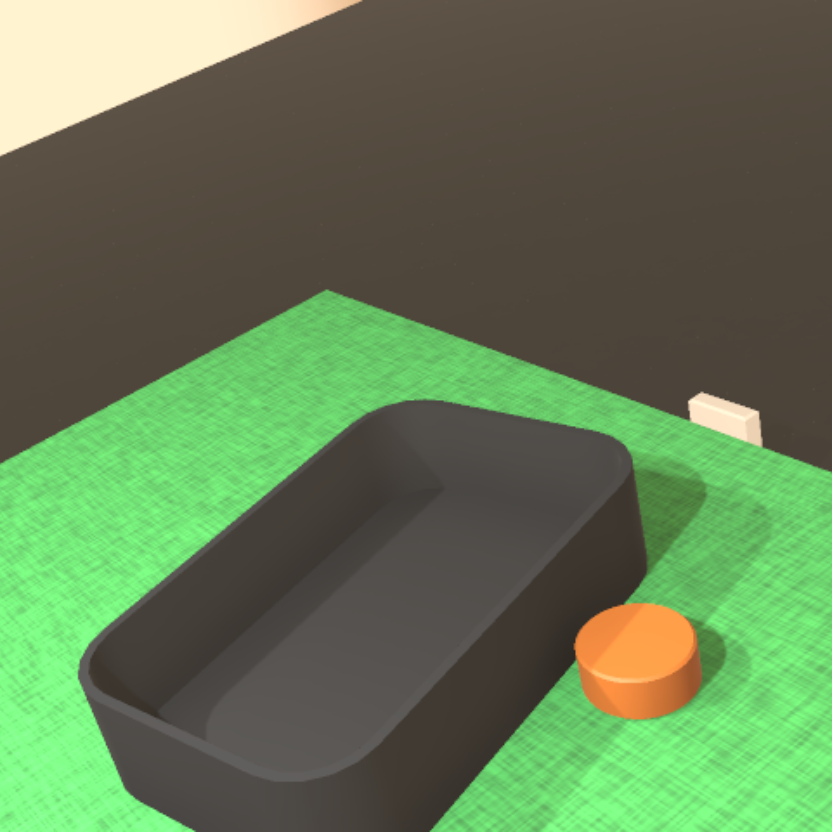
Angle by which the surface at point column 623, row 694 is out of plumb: 0 deg
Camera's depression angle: 30 deg
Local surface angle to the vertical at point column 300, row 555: 0 deg
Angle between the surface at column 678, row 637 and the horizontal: 0 deg
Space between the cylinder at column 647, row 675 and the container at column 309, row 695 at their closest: 0.7 centimetres
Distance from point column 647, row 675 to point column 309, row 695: 17.8 centimetres
